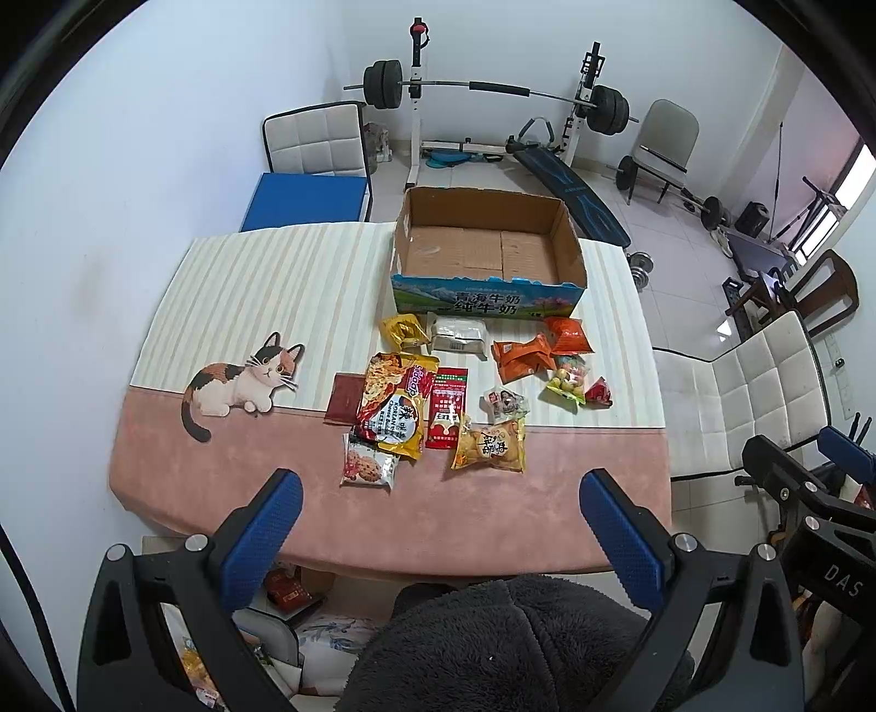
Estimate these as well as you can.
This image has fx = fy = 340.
Would a 4 in slot accommodate the red sachet at (448, 408) widthwise? If it isn't there, say can't see it. -> Yes.
Give a pixel on the table, and its distance along the optical axis in inches. If it isn't there, say can't see it. -> (438, 525), 19 in
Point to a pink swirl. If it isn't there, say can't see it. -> can't see it
Give a pixel on a white pack, and its distance along the optical axis in inches. If it isn't there, say can't see it. -> (459, 336), 24 in
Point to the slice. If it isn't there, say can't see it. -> can't see it
